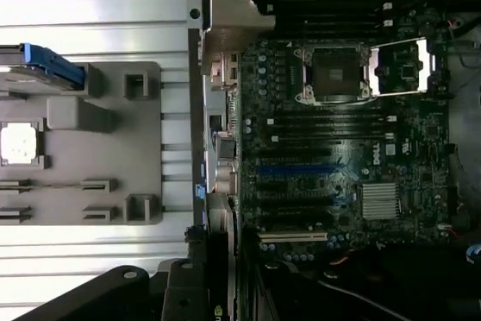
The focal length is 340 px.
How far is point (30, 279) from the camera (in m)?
0.440
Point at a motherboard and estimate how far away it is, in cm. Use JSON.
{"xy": [344, 162], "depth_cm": 42.3}
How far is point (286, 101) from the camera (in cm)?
42.2
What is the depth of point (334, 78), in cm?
42.1
